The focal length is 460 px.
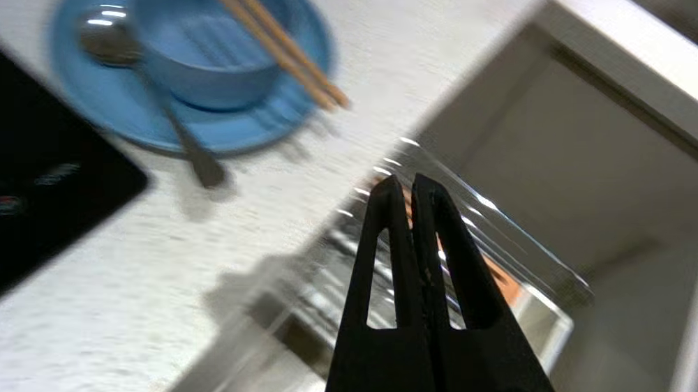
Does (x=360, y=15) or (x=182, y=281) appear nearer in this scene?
(x=182, y=281)

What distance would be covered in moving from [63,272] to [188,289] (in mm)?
72

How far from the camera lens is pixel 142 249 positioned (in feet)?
0.950

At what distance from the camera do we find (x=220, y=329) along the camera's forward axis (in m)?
0.275

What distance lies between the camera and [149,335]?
0.871 ft

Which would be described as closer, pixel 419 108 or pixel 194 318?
pixel 194 318

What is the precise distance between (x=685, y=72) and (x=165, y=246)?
576 mm

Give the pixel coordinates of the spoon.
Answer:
[114,44]

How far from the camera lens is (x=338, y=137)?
363 millimetres

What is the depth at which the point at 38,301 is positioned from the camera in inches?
10.39

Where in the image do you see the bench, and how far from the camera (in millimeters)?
(133, 287), 277 millimeters

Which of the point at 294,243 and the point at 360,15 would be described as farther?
the point at 360,15

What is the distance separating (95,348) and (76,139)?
143mm

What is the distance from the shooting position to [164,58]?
29.5 centimetres

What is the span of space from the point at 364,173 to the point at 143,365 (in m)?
0.194

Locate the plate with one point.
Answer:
(113, 112)

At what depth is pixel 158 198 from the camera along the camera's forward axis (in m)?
0.308

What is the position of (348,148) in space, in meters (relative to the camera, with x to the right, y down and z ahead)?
(0.000, -0.037, 0.359)

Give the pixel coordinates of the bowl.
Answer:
(204, 56)

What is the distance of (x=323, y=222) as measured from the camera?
0.323 m

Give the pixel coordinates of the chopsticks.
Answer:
[266, 28]

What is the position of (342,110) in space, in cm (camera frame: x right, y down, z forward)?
(-0.6, -7.0, 37.7)
